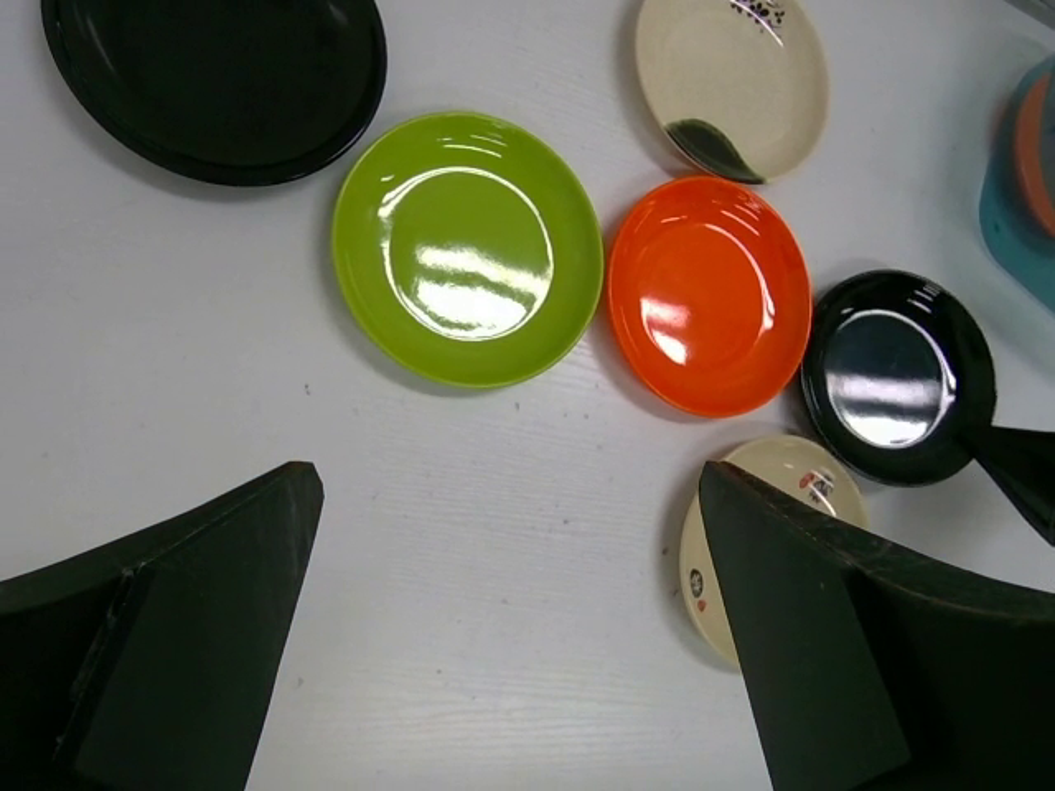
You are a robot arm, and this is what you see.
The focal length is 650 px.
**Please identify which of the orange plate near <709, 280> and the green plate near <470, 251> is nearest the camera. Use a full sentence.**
Comparing how far the orange plate near <709, 280> and the green plate near <470, 251> are from the camera, the nearer is the green plate.

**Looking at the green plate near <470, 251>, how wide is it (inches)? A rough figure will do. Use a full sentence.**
To fit around the green plate near <470, 251>, the fingers should spread 6 in.

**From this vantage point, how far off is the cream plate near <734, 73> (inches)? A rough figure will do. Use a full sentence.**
Seen from the camera, the cream plate near <734, 73> lies at a depth of 17 in.

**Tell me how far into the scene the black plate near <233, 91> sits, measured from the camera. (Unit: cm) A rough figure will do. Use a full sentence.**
The estimated depth of the black plate near <233, 91> from the camera is 31 cm.

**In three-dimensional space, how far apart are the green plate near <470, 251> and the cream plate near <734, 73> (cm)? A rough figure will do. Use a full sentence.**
The 3D distance between the green plate near <470, 251> and the cream plate near <734, 73> comes to 23 cm.

